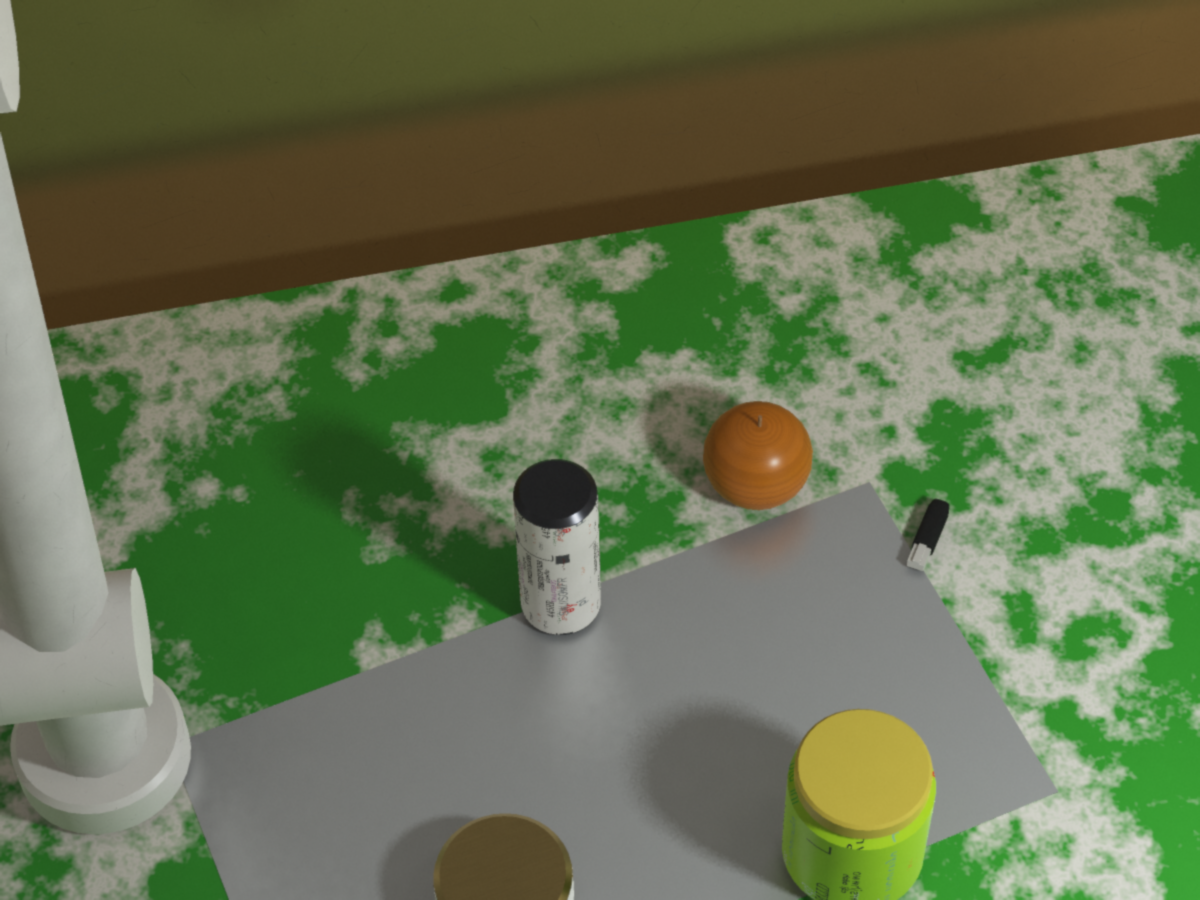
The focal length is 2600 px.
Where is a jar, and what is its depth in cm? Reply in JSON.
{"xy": [858, 807], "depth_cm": 152.0}
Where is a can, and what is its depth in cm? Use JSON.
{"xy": [557, 546], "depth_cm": 162.8}
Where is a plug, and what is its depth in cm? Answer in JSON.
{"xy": [928, 533], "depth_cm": 174.4}
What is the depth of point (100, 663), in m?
1.518
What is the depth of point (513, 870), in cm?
158.1
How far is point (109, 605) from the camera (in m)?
1.524
